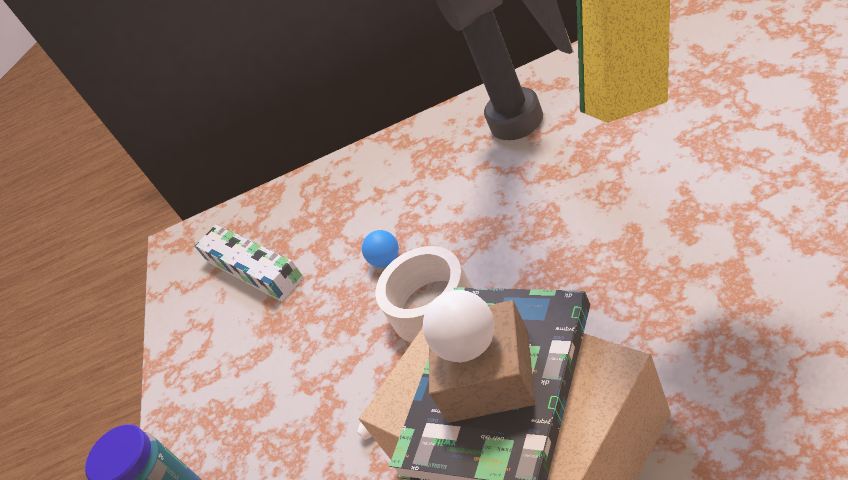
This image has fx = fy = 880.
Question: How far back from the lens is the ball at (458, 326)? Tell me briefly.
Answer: The depth of the ball at (458, 326) is 66.8 centimetres.

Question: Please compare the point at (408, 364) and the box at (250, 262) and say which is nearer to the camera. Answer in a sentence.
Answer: Of the point at (408, 364) and the box at (250, 262), nearest the camera position is the point at (408, 364).

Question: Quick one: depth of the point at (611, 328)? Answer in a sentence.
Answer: Relative to the camera, the point at (611, 328) sits at a depth of 87.7 centimetres.

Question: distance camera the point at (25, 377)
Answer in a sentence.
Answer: The point at (25, 377) has a depth from the camera of 244.7 centimetres.

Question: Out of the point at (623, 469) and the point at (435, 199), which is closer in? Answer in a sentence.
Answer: The nearer to the camera, of the point at (623, 469) and the point at (435, 199), is the point at (623, 469).

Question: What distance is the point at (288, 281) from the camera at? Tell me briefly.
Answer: The point at (288, 281) sits 108.0 centimetres from the camera.

